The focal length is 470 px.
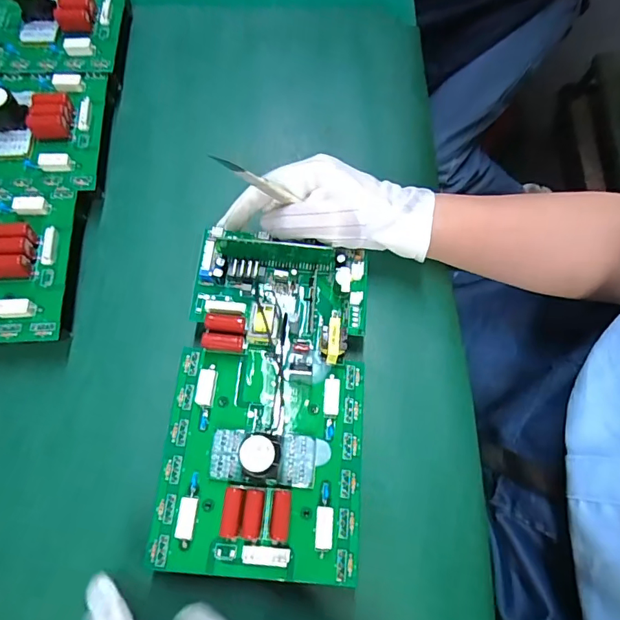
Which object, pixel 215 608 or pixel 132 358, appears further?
pixel 132 358

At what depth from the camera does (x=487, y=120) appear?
2.804ft

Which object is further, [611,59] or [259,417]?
[611,59]

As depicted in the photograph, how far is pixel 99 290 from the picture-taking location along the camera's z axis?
14.31 inches

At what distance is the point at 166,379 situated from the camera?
0.35m

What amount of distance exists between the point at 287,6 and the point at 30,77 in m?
0.26

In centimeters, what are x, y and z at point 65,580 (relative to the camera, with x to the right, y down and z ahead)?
(-15.4, 17.0, 29.5)

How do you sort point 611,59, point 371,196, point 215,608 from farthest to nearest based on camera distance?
point 611,59 → point 371,196 → point 215,608

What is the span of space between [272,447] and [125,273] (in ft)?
0.62

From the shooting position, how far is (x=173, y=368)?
0.35m

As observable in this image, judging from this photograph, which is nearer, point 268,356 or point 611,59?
point 268,356

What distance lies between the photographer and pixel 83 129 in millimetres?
381

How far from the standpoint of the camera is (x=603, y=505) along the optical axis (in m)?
0.29

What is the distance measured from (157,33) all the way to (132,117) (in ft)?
0.35

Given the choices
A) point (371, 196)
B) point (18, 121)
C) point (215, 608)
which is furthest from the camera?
point (18, 121)

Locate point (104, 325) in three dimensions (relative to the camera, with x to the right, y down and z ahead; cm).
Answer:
(-15.6, 1.2, 35.7)

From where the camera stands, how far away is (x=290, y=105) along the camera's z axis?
43.3 cm

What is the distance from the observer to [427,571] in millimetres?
308

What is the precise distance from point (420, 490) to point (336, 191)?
0.21 m

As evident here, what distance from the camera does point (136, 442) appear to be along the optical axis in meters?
0.33

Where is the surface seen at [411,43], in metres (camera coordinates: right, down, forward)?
(0.101, -0.267, 0.470)

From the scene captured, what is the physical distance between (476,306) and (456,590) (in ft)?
0.84

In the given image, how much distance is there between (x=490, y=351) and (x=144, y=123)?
399 millimetres
